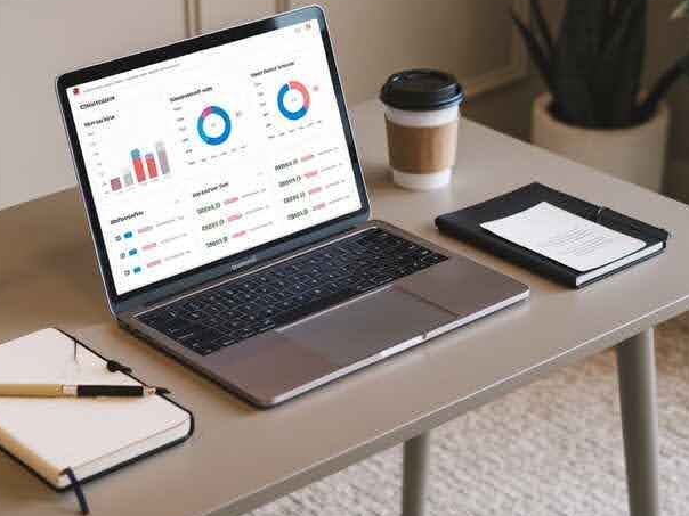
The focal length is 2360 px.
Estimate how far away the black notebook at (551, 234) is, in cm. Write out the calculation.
Edges: (436, 218), (668, 236)
Real span ≈ 23.0 cm
Apparent span = √((668 - 436)² + (236 - 218)²) = 233 px
Depth = focal length × real span / apparent span = 2360 × 23.0 / 233 = 233.0 cm
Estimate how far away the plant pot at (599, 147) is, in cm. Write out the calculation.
Edges: (530, 133), (667, 148)
Real span ≈ 20.3 cm
Apparent span = √((667 - 530)² + (148 - 133)²) = 138 px
Depth = focal length × real span / apparent span = 2360 × 20.3 / 138 = 347.2 cm
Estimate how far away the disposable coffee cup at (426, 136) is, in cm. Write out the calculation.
Edges: (422, 68), (422, 190)
Real span ≈ 12.6 cm
Apparent span = 190 - 68 = 122 px
Depth = focal length × real span / apparent span = 2360 × 12.6 / 122 = 243.7 cm
